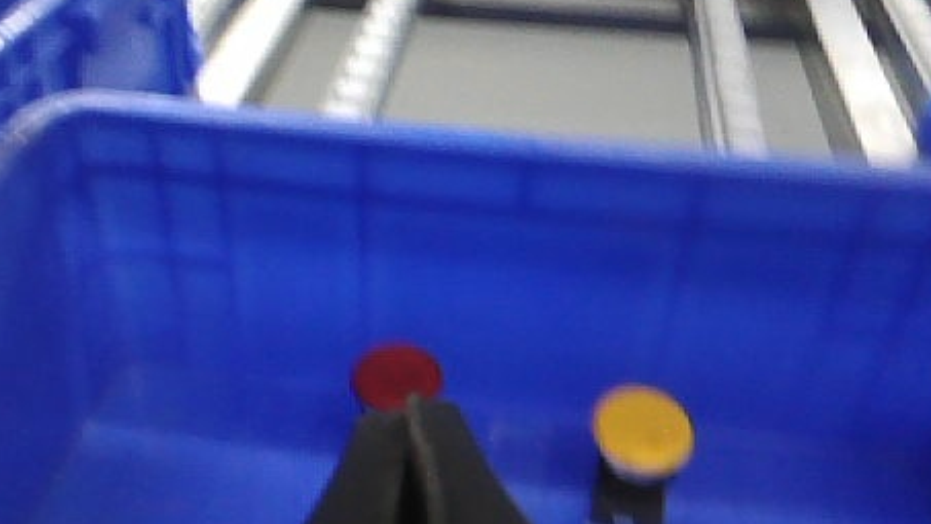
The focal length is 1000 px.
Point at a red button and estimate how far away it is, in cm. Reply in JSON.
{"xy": [397, 377], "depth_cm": 40.5}
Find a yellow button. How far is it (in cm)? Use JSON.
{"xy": [642, 432], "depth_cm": 38.2}
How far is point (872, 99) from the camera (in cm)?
69.3
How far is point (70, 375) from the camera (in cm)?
45.6
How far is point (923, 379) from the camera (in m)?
0.431
